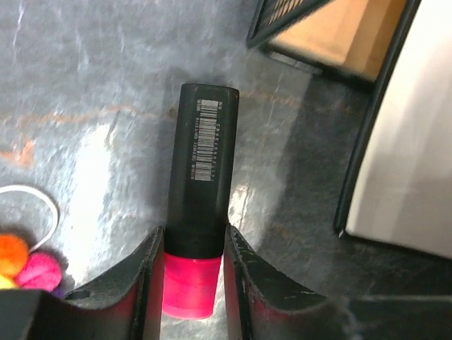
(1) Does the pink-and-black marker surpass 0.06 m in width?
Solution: nope
